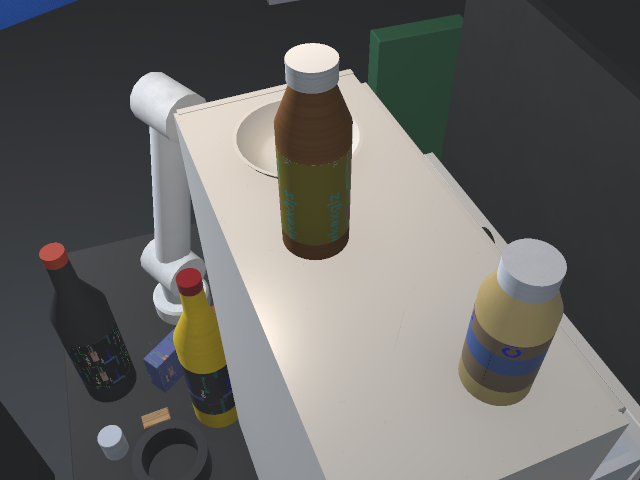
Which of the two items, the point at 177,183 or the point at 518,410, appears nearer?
the point at 518,410

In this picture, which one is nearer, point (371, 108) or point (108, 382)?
point (371, 108)

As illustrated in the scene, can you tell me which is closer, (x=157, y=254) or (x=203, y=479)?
(x=203, y=479)

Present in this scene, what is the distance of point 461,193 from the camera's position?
2.169ft

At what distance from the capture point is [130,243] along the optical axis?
1215 mm

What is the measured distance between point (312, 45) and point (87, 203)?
89.35 inches

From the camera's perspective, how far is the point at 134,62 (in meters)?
3.12

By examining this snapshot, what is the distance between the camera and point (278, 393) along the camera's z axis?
0.43m

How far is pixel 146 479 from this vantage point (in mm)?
861

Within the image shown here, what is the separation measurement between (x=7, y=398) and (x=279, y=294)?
1776 mm

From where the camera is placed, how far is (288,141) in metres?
0.38

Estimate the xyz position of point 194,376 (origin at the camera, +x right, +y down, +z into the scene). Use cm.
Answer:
(-16.5, 18.0, 86.0)

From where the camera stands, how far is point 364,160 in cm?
51.4

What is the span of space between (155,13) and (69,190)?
1372 mm

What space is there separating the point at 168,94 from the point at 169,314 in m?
0.39

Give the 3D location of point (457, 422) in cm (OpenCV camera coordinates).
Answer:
(7.6, 10.1, 36.2)

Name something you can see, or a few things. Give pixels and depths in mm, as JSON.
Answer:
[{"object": "bottle", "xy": [87, 329], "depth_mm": 861}]

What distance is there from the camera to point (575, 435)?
1.165 ft
